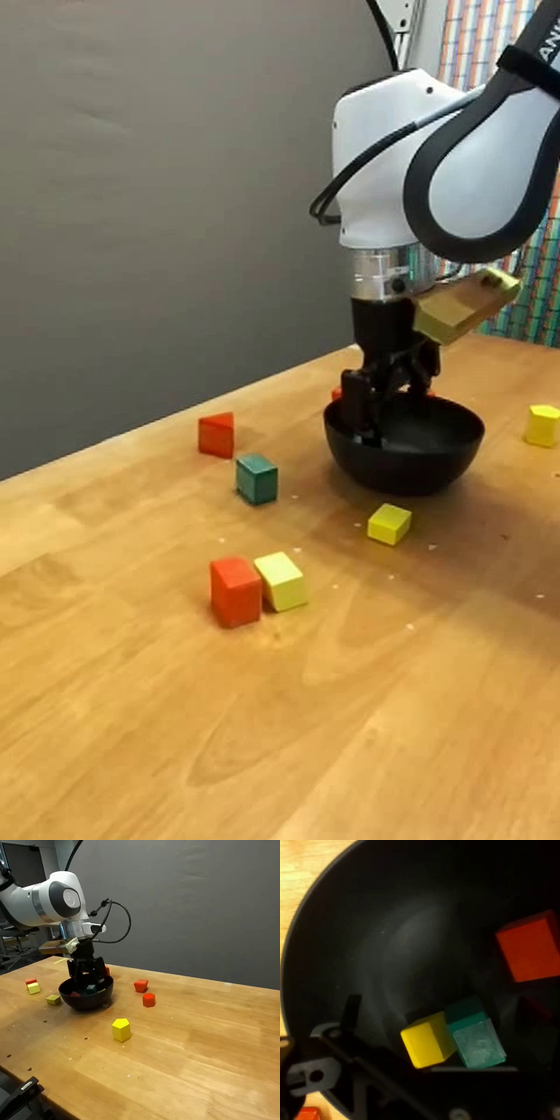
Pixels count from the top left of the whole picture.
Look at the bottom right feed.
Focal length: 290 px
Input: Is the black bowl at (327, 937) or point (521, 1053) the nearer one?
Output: the black bowl at (327, 937)
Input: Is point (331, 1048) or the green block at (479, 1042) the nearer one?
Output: point (331, 1048)
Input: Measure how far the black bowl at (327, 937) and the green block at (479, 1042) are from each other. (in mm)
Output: approximately 105 millimetres
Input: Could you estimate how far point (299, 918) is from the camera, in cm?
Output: approximately 13.3 centimetres
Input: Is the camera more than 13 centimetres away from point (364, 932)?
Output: yep
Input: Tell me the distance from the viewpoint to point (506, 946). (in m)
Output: approximately 0.164 metres
